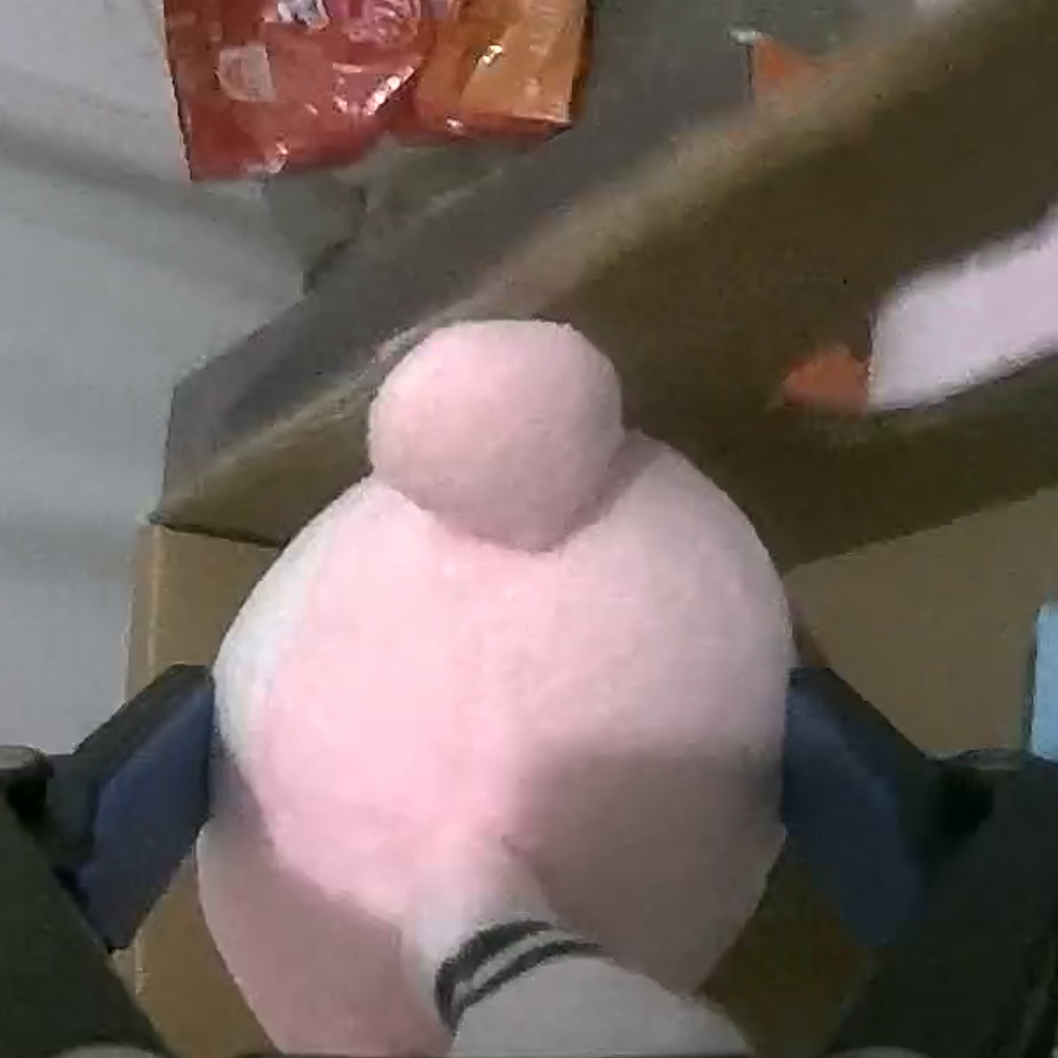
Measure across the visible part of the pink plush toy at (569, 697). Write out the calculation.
Physical span: about 5.7 cm
Edge pixels: (213, 673), (786, 713)
Span in the image = sqrt((786 - 213)^2 + (713 - 673)^2) = 574 px
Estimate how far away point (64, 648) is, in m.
1.176
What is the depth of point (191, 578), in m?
0.246
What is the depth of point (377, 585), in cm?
12.8
